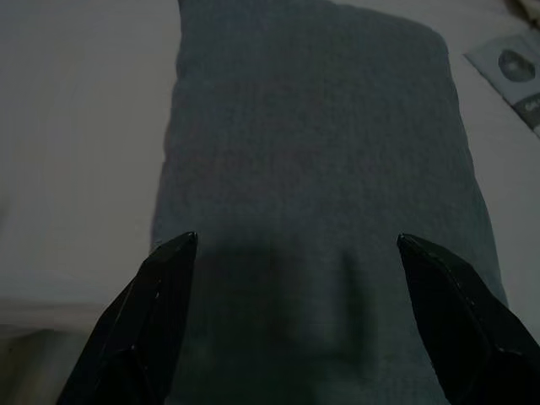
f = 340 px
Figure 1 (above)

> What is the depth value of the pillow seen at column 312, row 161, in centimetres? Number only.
20.4
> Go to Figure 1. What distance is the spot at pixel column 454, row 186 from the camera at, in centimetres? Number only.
22.1
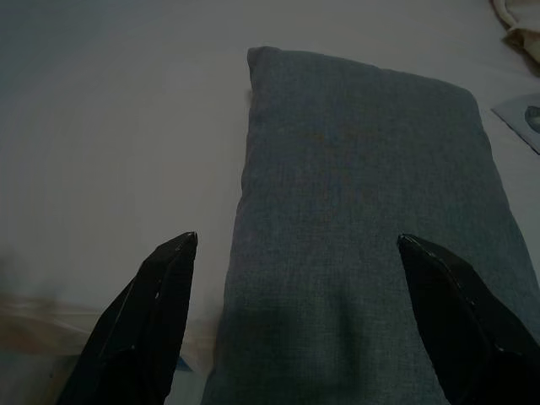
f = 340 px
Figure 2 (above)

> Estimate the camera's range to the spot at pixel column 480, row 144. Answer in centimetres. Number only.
31.8
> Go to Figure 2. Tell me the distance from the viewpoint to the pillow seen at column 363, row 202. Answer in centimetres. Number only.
26.7
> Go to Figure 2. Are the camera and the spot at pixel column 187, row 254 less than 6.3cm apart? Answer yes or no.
No.
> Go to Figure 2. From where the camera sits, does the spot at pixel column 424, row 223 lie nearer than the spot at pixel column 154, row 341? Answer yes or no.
No.
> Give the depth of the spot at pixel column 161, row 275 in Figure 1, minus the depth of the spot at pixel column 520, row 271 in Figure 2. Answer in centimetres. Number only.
-16.9
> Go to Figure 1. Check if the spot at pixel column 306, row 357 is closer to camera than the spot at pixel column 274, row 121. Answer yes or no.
Yes.
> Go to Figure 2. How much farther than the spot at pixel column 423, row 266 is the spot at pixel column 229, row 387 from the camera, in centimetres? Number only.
11.4
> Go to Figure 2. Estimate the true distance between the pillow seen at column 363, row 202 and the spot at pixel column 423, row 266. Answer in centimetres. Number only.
17.4
